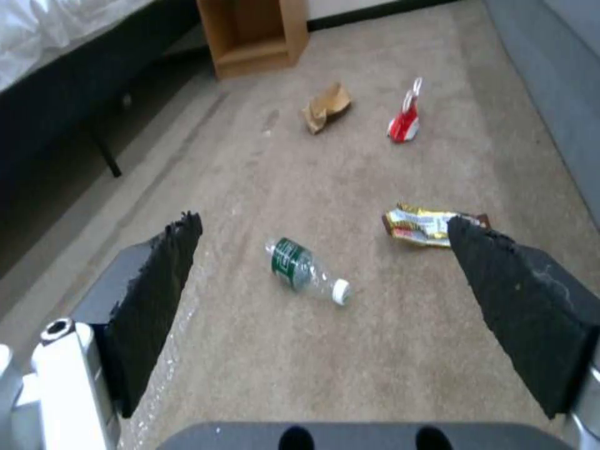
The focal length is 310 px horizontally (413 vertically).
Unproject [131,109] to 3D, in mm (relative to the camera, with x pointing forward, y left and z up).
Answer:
(1543, 871, 451)

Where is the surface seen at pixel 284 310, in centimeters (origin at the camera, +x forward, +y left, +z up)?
(56.1, 3.1, -11.7)

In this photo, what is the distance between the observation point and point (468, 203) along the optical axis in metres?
0.622

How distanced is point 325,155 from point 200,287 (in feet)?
1.418

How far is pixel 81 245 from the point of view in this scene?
85.3 centimetres

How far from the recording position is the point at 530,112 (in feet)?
2.502

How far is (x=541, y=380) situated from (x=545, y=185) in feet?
2.227

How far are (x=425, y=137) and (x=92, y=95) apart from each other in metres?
1.026

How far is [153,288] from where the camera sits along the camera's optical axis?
8.8 cm

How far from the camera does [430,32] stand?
1266 millimetres

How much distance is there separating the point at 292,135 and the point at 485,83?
0.596 meters

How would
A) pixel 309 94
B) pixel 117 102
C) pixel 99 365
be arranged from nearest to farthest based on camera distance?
pixel 99 365 → pixel 309 94 → pixel 117 102

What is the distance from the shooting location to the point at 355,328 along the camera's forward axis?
0.505 meters

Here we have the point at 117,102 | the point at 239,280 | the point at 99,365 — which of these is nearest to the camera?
the point at 99,365

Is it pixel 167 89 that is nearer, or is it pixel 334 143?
pixel 334 143

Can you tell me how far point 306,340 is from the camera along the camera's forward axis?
0.511 meters

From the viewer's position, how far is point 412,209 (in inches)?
24.11

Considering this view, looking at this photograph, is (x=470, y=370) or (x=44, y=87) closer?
(x=470, y=370)

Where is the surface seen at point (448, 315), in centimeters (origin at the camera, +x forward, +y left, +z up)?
(48.1, -23.4, -10.6)

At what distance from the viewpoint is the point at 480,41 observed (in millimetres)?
1099

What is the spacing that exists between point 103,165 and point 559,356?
55.23 inches

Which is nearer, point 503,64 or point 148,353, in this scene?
point 148,353

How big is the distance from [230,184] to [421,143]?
1.739 feet
